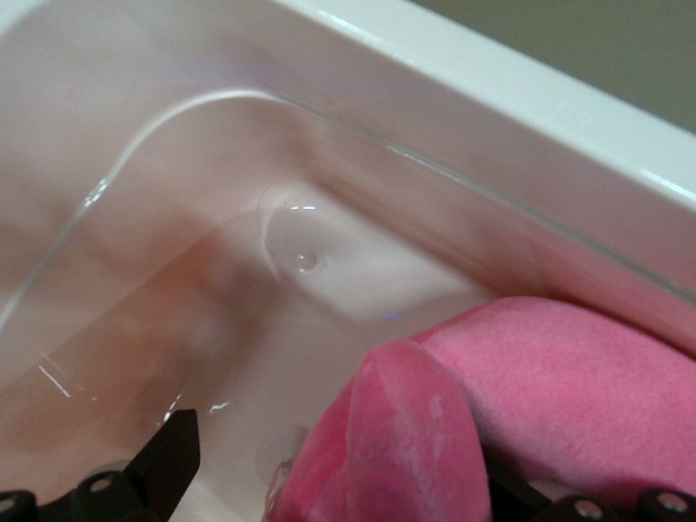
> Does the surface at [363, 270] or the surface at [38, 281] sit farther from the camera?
That would be the surface at [363, 270].
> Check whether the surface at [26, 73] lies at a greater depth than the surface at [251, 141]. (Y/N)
N.
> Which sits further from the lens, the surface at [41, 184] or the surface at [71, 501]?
The surface at [41, 184] is the farther one.
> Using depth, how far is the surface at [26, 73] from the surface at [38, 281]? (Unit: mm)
roughly 72 millimeters
